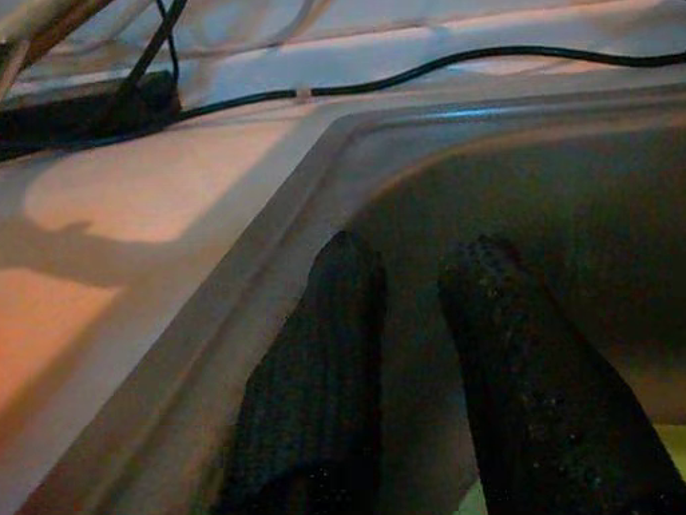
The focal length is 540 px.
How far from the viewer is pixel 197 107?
37.5cm

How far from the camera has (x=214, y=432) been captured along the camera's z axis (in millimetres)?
131

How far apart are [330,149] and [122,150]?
0.152 meters

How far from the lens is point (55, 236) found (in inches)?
9.81

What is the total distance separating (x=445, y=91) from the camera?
322mm

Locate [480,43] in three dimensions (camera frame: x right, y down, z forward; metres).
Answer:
(0.087, -0.135, 0.325)

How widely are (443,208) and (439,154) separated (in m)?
0.027

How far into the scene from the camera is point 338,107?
33.7 cm

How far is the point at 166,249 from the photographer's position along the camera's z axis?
21.6 centimetres

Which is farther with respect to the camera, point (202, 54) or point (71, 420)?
point (202, 54)

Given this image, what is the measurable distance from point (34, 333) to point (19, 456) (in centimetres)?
5.7

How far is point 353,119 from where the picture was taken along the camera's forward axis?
1.002ft

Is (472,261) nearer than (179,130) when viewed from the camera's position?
Yes

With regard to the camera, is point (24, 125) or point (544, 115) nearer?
point (544, 115)

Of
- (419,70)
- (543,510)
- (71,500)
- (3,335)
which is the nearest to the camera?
(543,510)

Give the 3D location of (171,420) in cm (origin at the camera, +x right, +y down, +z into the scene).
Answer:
(-4.1, 3.9, 13.3)

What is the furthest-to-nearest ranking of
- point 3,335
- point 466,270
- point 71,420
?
1. point 3,335
2. point 71,420
3. point 466,270

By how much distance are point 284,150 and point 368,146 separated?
5.0 cm

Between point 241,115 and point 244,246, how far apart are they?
18.4 centimetres

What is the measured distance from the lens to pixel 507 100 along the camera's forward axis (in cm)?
28.6

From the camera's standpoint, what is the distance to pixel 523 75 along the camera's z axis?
317 mm

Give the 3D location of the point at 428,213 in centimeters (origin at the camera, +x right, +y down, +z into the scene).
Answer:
(4.1, -2.1, 25.0)

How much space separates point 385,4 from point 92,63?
0.723 ft
